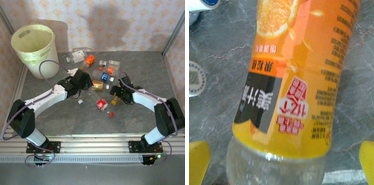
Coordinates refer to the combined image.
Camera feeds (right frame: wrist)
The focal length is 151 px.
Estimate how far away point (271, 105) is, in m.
0.071
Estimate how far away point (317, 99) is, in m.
0.073
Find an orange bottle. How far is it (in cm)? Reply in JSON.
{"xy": [293, 77], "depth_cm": 7.0}
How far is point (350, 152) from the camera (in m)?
0.117
